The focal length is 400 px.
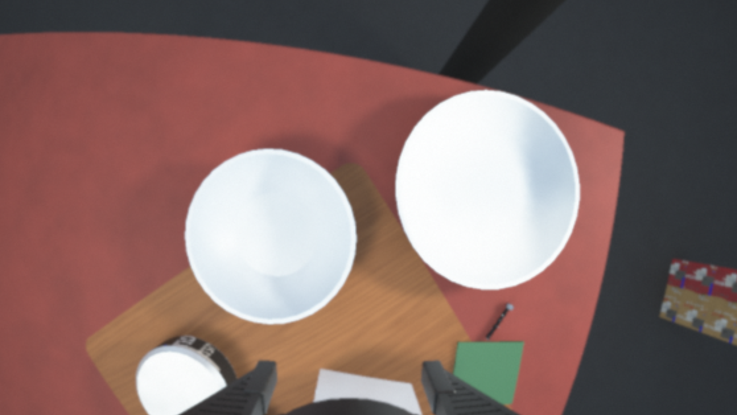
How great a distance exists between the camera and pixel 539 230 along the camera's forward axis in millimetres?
304

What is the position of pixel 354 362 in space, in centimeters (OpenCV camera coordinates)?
(-1.1, 12.6, 31.1)

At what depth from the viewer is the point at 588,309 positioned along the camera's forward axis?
320 mm

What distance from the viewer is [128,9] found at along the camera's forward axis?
1.210m

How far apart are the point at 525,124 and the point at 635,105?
55.34 inches

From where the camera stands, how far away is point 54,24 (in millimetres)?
1192

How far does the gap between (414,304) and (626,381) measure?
156.8 cm

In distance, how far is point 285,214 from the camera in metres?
0.303

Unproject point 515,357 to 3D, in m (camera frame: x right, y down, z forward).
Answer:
(0.128, 0.128, 0.314)

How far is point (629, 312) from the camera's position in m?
1.305

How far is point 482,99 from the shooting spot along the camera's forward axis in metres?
0.289

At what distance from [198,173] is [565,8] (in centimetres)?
152.0

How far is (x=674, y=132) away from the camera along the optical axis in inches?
51.64

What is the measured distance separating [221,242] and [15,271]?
0.251 metres
